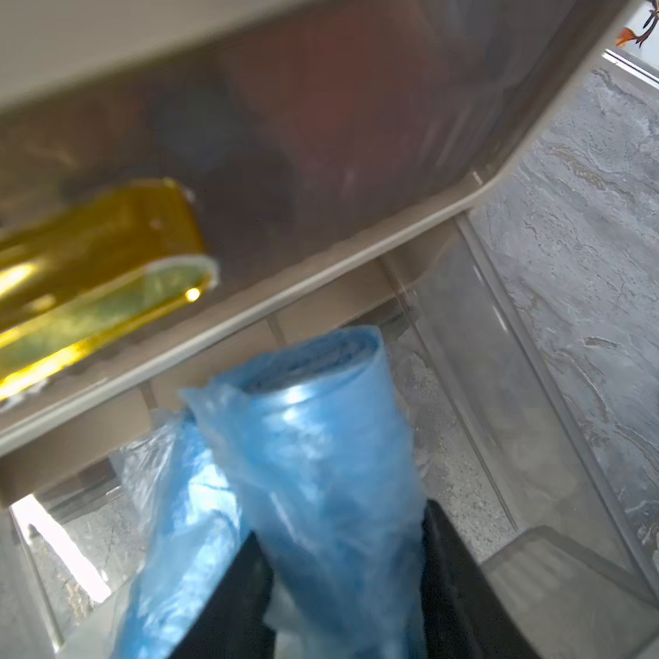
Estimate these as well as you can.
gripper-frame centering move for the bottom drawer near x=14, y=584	left 7.0 in, down 4.9 in
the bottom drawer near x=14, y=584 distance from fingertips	8.9 in
